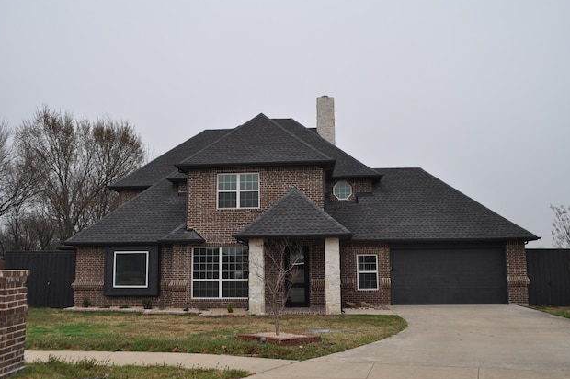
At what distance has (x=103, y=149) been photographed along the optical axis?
39.3 meters

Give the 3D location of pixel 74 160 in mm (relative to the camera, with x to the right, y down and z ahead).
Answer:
(-14882, -2051, 37809)

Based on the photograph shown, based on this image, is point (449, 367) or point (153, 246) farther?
point (153, 246)

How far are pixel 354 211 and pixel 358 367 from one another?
48.1 ft

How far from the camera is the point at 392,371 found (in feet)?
28.2

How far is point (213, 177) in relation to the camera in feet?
67.1

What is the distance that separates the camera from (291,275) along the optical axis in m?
19.5

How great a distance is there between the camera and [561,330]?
13.7 metres

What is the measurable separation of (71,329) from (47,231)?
3355 cm

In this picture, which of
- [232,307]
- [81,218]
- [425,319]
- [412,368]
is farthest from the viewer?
[81,218]

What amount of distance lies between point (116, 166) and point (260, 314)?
25.5m

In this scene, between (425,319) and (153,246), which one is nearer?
(425,319)

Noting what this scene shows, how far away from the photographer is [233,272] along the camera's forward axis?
19969 mm

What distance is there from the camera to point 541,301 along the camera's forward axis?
21.3 meters

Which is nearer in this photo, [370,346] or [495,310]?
[370,346]

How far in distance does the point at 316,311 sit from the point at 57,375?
1096cm

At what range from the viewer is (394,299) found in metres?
21.5

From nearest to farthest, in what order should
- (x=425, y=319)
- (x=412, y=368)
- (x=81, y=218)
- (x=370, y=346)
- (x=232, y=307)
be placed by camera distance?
(x=412, y=368), (x=370, y=346), (x=425, y=319), (x=232, y=307), (x=81, y=218)

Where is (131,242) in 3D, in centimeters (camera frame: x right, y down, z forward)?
(-602, 207, 2085)

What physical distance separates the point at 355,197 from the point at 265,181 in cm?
576

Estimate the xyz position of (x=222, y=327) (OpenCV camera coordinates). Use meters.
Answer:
(-1.68, 3.74, 14.40)

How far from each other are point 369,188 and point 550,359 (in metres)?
15.2

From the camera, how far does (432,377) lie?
8.16 metres
